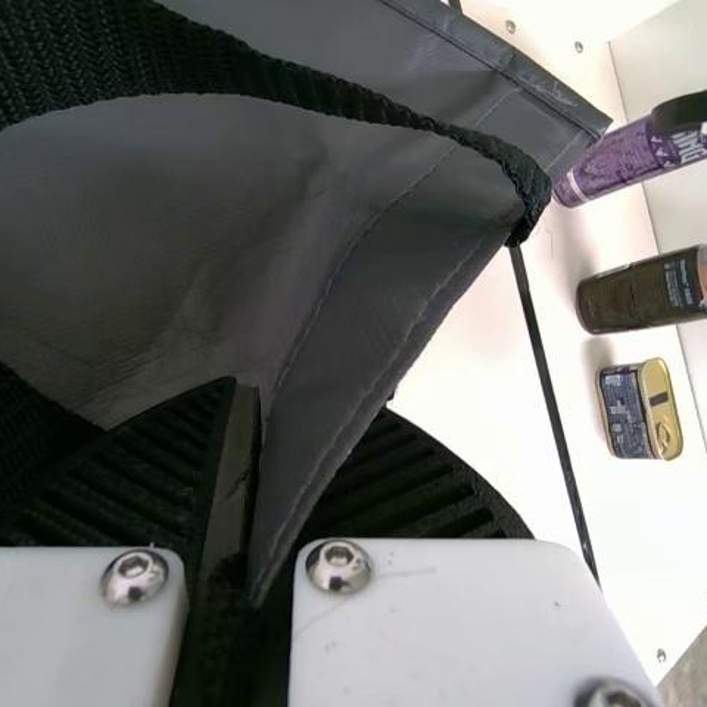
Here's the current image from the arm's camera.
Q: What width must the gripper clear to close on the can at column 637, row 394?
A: 2.7 in
